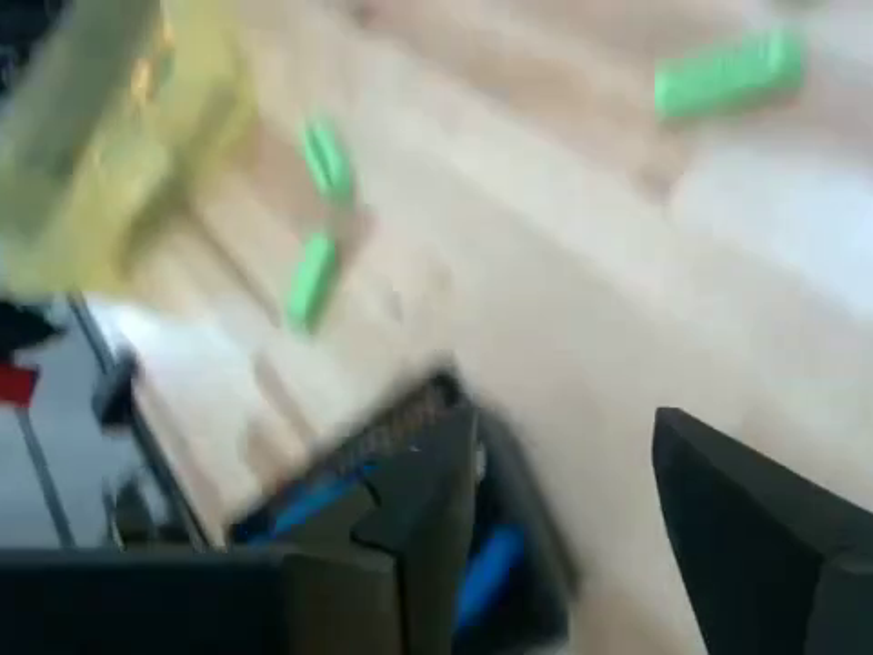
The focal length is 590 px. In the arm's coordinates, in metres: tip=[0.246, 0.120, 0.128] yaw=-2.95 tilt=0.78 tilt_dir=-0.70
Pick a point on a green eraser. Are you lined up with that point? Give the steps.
Green eraser: at (713, 80)
Going straight down, the gripper lands at: (730, 446)
Error right in the image: about 0.007 m, ignoring height (the point only appears left of the landing spot because of the viewpoint)
Error up in the image: about 0.151 m
Image right, in the arm's axes = (cos(yaw), sin(yaw)) = (cos(-2.95), sin(-2.95)) = (-0.982, -0.190)
Image up, in the arm's axes = (-sin(yaw), cos(yaw)) = (0.190, -0.982)
Move = error right * image right + error up * image up = 0.007 * (-0.982, -0.190) + 0.151 * (0.190, -0.982) = (0.022, -0.150) m
New position = tip + move = (0.246, 0.120) + (0.022, -0.150) = (0.268, -0.030) m
Length of the move = sqrt(0.022^2 + (-0.150)^2) = 0.152 m
Lined up (within 0.02 m)? 0.152 >= 0.02, so no
